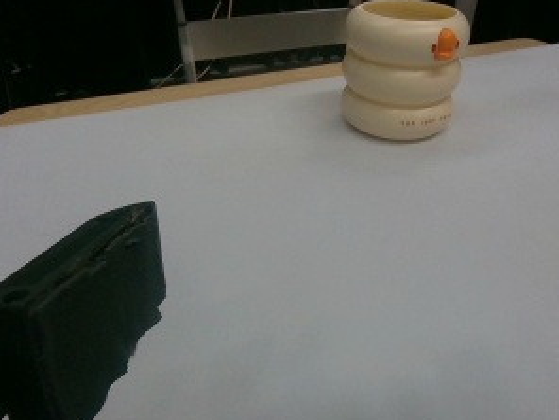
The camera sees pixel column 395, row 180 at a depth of 0.302 m.
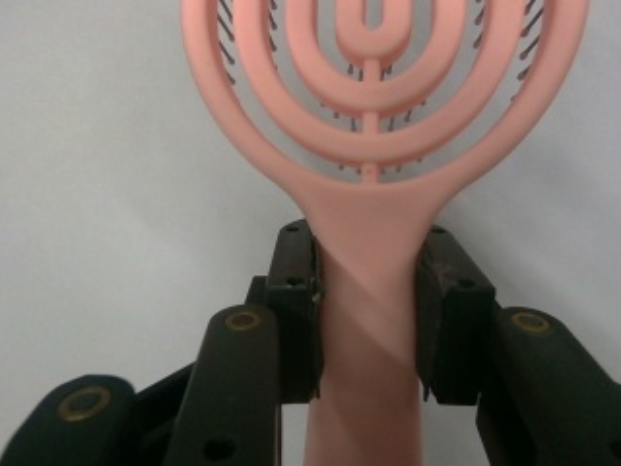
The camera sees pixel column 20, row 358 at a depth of 0.148 m.
